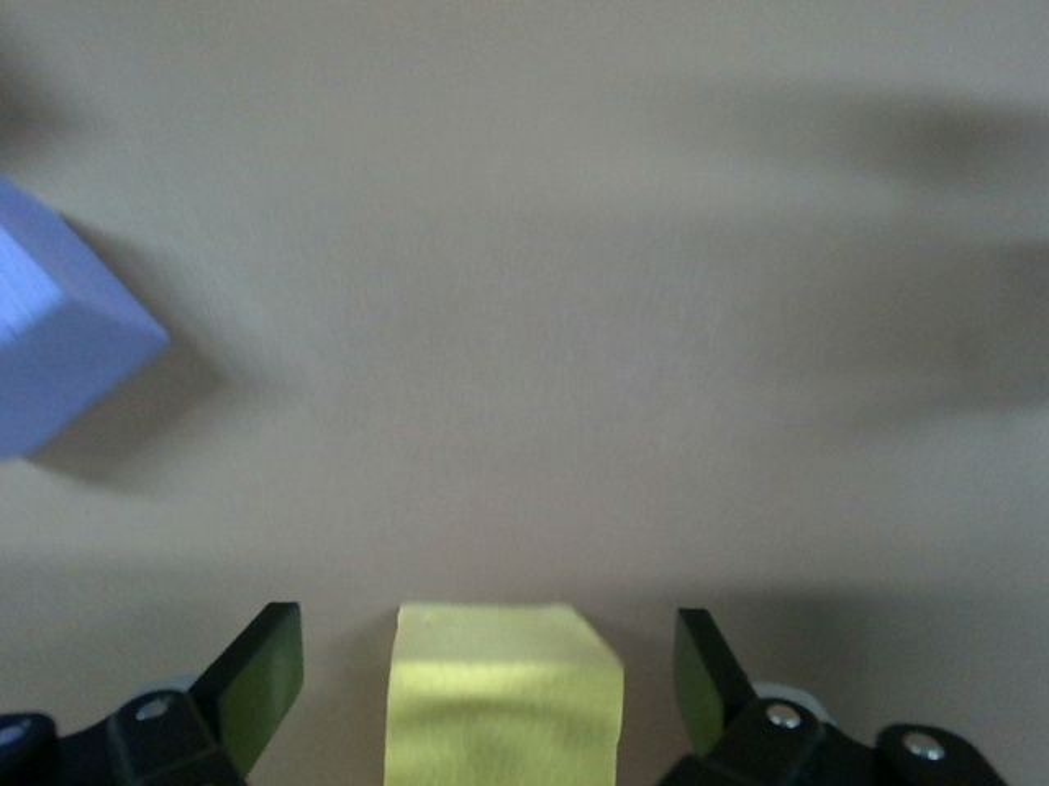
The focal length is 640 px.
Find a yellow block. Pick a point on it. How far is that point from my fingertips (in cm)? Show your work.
Where the fingertips would meet: pixel (489, 639), depth ≈ 16.4 cm
Yellow block: pixel (504, 691), depth ≈ 15.4 cm
Ahead = object depth − fingertip depth = 15.4 − 16.4 = -1.0 cm
Right of the fingertips ≈ 0.4 cm
Down from the fingertips ≈ 0.9 cm
Straight-line distance = √(ahead² + right² + down²) = √((-1.0)² + 0.4² + 0.9²) = 1.4 cm
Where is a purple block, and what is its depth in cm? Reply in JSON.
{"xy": [77, 334], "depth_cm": 16.7}
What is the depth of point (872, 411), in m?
0.239
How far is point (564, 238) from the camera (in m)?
0.229
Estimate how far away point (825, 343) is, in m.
0.238
